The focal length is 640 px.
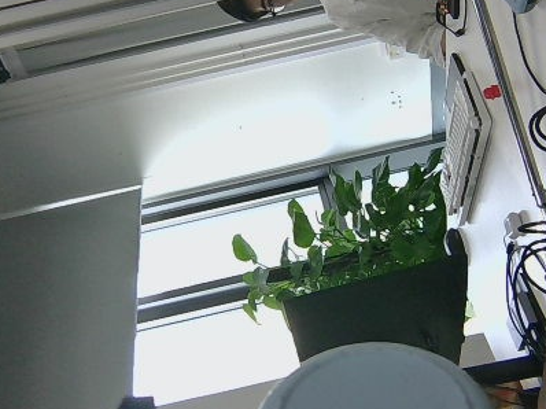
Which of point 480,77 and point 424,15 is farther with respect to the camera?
point 424,15

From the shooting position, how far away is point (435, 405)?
0.14 m

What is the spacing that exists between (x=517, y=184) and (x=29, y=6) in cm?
89.6

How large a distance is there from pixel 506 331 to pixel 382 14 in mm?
852

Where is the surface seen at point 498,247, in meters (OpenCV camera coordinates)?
(0.472, 0.091, 1.322)

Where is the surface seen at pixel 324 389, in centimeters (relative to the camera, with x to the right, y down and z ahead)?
(1.2, 4.3, 15.2)

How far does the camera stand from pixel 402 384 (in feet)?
0.49

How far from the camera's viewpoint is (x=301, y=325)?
3.589 ft

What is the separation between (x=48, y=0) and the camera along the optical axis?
0.47m

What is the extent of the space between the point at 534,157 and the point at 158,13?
2.250ft

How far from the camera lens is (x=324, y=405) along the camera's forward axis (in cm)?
14.8

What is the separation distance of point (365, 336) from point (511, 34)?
574mm

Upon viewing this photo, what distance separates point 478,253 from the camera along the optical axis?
1.50m

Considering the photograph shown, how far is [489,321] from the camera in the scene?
1.56m

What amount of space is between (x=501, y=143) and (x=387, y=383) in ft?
3.58

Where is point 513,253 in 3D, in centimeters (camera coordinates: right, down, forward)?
(46.3, 9.4, 121.5)

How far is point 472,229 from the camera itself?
1502 millimetres

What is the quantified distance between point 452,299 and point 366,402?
40.44 inches

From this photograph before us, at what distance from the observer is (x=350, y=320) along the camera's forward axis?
3.644ft
